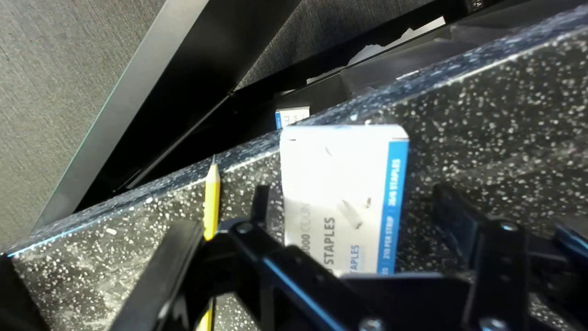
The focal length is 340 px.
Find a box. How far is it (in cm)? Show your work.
Position in the image: (337, 184)
Edges: (283, 199), (402, 199)
Apparent size = 402 − 283 = 119 px
Real size ≈ 5.6 cm
Distance = focal length × real size / apparent size = 340 × 5.6 / 119 = 16.0 cm
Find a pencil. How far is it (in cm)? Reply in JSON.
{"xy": [212, 197], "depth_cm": 18.1}
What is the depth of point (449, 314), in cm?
8.3
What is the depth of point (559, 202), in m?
0.167
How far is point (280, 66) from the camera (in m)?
1.002
